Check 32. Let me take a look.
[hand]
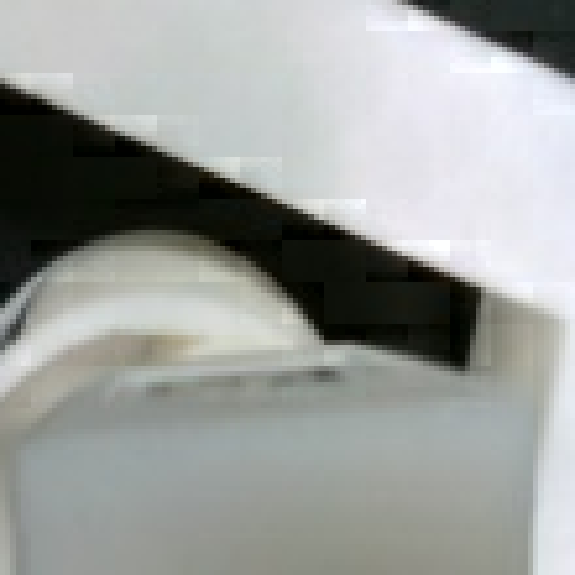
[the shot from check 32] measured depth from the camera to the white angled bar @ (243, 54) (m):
0.120
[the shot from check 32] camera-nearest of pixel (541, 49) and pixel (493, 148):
pixel (493, 148)
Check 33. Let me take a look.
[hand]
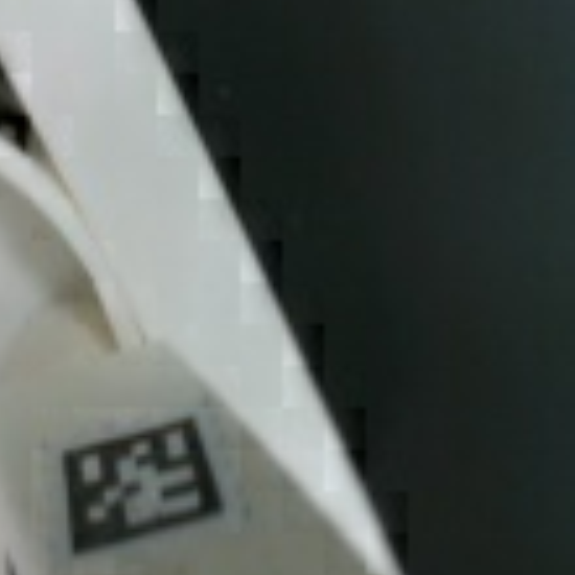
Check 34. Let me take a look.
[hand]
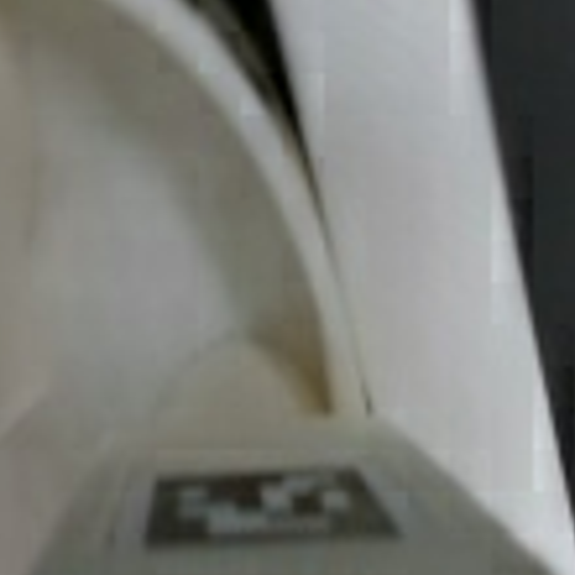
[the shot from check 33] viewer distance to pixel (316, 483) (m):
0.163
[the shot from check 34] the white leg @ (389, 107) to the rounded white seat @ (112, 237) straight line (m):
0.046
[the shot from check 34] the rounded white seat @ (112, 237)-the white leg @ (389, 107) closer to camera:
white leg
